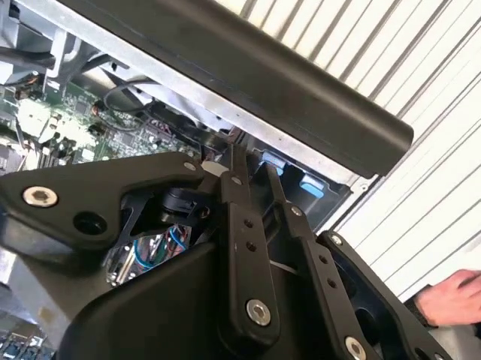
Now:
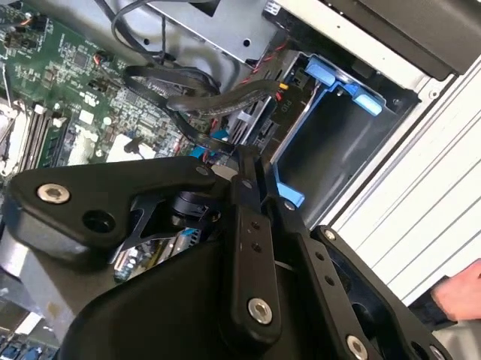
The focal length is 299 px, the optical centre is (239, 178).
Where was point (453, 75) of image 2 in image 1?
[377, 175]
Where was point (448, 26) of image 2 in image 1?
[370, 141]
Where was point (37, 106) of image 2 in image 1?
[44, 148]
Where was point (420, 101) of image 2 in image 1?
[352, 192]
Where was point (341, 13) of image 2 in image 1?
[282, 130]
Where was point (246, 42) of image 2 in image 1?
[218, 117]
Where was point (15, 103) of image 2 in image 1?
[25, 142]
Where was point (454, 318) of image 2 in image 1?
[434, 323]
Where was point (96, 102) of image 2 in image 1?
[96, 142]
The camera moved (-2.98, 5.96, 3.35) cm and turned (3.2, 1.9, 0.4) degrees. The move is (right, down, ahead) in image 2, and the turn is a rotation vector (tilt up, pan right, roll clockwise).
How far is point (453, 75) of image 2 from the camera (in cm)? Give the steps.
In image 1: (377, 175)
Lens distortion: small
Corrected for the turn = (377, 175) rotated by (-3.2, -1.9, -0.4) degrees = (365, 191)
Parallax in y = 191 − 75 = 116 px
Pixels from centre = 191 − 178 = 13 px
Depth = (focal length × move down − pixels from centre × move ahead) / parallax = (299 × 5.96 − 13 × 3.35) / 116 = (1782.04 − 43.55) / 116 = 1738.49 / 116 = 15.0 cm
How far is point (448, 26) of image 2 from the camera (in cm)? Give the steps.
In image 1: (370, 141)
Lens distortion: small
Corrected for the turn = (370, 141) rotated by (-3.2, -1.9, -0.4) degrees = (357, 157)
Parallax in y = 157 − 26 = 131 px
Pixels from centre = 157 − 178 = -21 px
Depth = (focal length × move down − pixels from centre × move ahead) / parallax = (299 × 5.96 − (-21) × 3.35) / 131 = (1782.04 − (-70.35)) / 131 = 1852.39 / 131 = 14.1 cm
